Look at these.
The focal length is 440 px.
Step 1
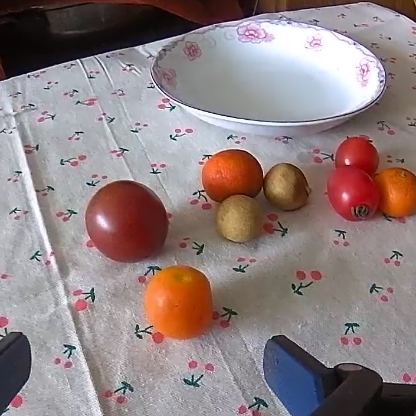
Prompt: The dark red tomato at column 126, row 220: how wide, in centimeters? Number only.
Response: 4.0

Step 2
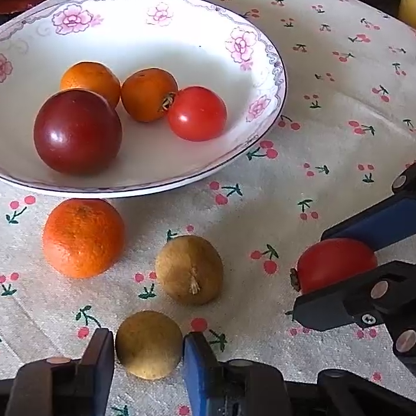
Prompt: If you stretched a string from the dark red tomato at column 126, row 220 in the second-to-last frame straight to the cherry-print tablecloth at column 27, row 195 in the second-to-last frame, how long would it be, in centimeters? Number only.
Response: 10.1

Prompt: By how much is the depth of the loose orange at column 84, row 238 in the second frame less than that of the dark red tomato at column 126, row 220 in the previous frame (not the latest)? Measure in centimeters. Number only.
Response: 3.8

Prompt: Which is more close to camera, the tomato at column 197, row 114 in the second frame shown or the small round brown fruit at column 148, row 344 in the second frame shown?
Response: small round brown fruit

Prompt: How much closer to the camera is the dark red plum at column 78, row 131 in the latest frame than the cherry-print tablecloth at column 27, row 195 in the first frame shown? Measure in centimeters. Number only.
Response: 9.3

